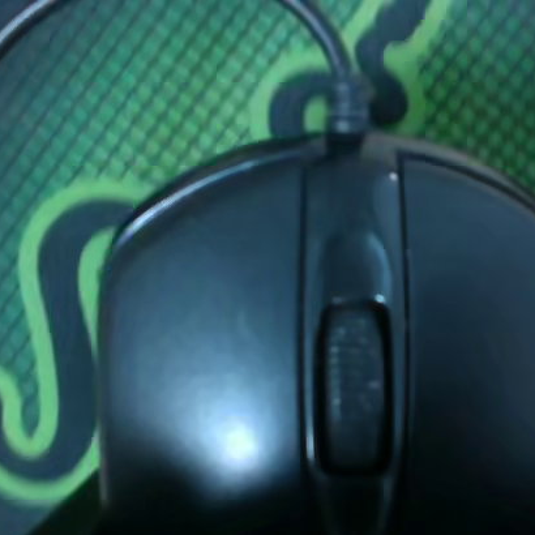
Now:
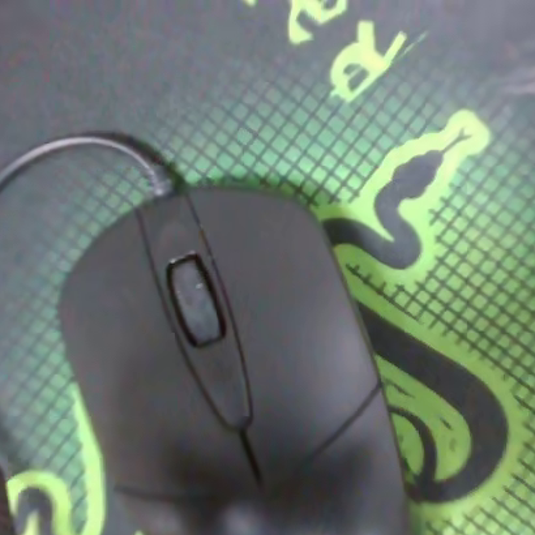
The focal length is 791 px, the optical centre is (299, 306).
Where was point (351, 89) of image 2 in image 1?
out of view
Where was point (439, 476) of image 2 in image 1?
hidden
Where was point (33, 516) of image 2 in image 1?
out of view
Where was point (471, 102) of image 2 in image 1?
out of view
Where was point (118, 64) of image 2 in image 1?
out of view
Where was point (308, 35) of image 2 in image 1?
out of view
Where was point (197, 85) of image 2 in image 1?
out of view
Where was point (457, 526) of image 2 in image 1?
hidden
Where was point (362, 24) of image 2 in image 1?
out of view
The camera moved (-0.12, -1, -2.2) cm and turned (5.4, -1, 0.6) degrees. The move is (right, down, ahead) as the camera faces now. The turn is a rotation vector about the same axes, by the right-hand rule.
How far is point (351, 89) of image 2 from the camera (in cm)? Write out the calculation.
In image 1: out of view, so can't triangulate
Depth: about 17.6 cm
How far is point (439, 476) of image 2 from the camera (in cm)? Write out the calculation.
In image 1: hidden, so can't triangulate
Depth: about 18.5 cm
